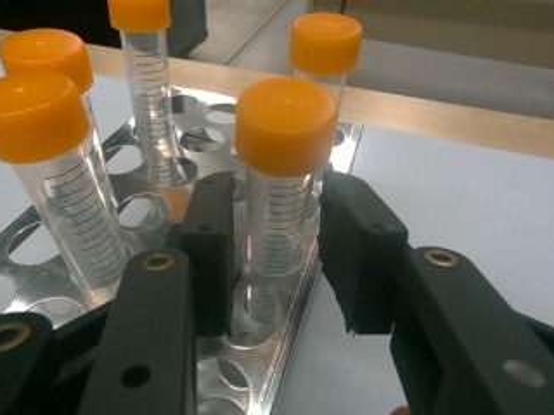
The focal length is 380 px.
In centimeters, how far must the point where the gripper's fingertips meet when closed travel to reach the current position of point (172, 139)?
7.3

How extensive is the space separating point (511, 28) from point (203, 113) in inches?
53.85

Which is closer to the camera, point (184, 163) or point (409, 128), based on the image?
point (184, 163)

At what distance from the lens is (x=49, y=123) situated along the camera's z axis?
71mm

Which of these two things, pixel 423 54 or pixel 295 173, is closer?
pixel 295 173

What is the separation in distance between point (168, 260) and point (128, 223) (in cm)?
4.8

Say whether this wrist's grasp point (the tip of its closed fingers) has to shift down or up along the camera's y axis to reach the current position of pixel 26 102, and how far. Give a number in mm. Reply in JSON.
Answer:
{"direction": "up", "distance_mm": 27}

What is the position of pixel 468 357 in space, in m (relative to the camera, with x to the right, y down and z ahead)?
(0.026, 0.020, 0.053)

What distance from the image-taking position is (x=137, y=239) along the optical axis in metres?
0.104

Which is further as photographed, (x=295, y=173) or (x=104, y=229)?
(x=104, y=229)

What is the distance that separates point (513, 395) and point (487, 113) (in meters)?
0.392

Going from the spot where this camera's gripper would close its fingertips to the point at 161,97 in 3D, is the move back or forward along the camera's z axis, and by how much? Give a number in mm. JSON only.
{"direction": "forward", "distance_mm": 36}

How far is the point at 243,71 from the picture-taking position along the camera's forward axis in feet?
1.353

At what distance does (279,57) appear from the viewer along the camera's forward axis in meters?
2.028

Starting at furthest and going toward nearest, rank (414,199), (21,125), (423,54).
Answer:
1. (423,54)
2. (414,199)
3. (21,125)

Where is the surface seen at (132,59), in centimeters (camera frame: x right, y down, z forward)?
(-5.4, -5.5, 13.6)

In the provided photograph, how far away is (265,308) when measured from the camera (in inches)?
3.72

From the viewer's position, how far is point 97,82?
33.8 cm

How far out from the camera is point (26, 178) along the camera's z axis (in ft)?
0.258

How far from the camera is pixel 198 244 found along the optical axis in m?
0.075

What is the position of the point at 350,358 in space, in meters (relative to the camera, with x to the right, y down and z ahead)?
(0.033, 0.069, 0.175)

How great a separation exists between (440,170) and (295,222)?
0.732ft

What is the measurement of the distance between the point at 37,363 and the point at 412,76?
83.37 inches

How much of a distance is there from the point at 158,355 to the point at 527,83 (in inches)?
93.06

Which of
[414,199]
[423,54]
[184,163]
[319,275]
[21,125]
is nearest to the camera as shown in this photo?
[21,125]

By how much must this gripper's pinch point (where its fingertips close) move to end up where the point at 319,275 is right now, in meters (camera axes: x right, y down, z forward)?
(0.022, 0.030, 0.092)

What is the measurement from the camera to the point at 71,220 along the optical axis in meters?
0.090
